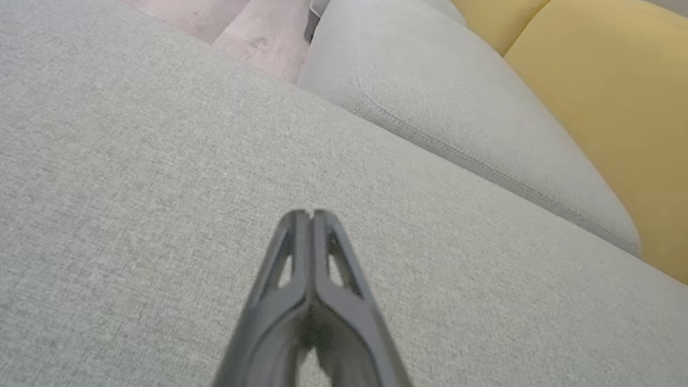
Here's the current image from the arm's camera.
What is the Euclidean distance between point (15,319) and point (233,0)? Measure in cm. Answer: Around 182.2 cm
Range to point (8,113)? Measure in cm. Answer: Around 22.1 cm
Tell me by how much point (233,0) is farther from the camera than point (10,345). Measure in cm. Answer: Around 162.6 cm
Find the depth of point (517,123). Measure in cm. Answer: Around 80.7 cm
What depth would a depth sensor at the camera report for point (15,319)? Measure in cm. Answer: Around 15.5 cm
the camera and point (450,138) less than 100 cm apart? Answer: Yes
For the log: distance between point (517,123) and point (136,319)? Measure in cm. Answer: Around 74.3 cm
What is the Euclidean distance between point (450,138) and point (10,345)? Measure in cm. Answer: Around 59.4 cm
